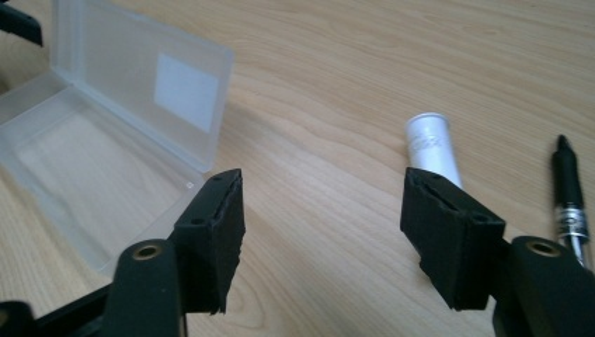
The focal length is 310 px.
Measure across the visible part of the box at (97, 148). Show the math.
Actual size ≈ 14.1 cm
Endpoints: (58, 227), (159, 24)
Size in pixels = sqrt((159 - 58)^2 + (227 - 24)^2) = 227 px
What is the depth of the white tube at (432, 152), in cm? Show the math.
Actual size ≈ 2.2 cm
Endpoints: (411, 157), (450, 148)
Size in pixels = sqrt((450 - 411)^2 + (157 - 148)^2) = 40 px
Distance from the camera = focal length * actual size / size in pixels = 310 * 2.2 / 40 = 17.1 cm
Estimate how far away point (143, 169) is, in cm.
21.2
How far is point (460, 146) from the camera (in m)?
0.197
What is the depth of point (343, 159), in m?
0.200
